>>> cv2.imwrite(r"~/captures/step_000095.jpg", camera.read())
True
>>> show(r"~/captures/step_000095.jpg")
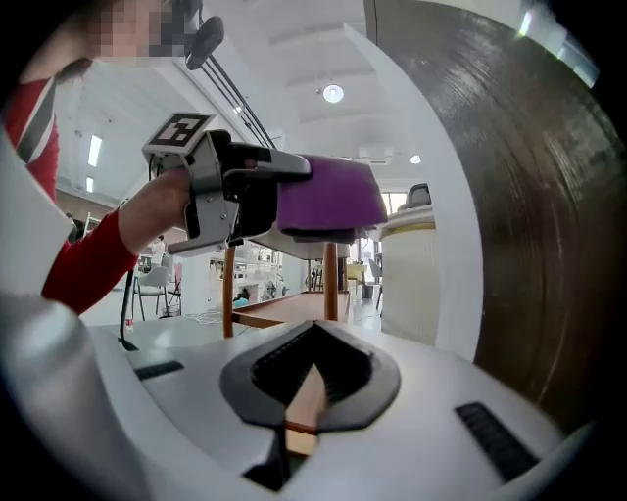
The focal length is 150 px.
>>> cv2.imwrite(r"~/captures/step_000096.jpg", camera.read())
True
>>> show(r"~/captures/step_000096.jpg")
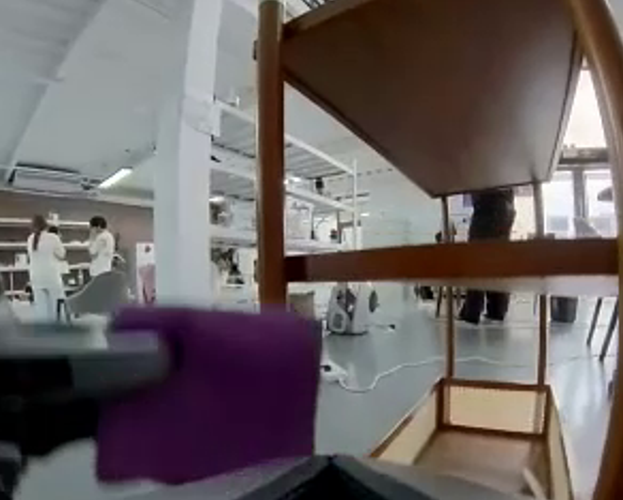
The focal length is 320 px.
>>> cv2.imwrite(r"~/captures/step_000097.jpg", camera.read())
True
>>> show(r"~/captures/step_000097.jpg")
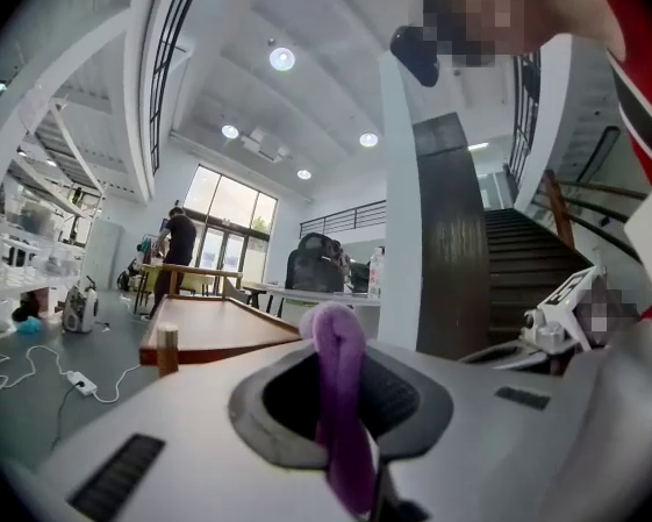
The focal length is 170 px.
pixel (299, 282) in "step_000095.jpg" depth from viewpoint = 546 centimetres
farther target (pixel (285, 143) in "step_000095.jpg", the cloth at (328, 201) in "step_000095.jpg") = Pixel (285, 143) in "step_000095.jpg"
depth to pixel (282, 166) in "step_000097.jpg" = 589 centimetres
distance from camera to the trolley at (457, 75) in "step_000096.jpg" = 30 centimetres
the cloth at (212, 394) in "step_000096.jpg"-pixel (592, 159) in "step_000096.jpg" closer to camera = The cloth at (212, 394) in "step_000096.jpg"
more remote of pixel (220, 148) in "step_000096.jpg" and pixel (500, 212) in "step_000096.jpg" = Pixel (220, 148) in "step_000096.jpg"
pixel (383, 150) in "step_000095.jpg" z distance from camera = 458 centimetres
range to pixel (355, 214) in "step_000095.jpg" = 18 centimetres
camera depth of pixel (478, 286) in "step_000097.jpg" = 27 centimetres
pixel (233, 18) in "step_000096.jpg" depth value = 209 centimetres
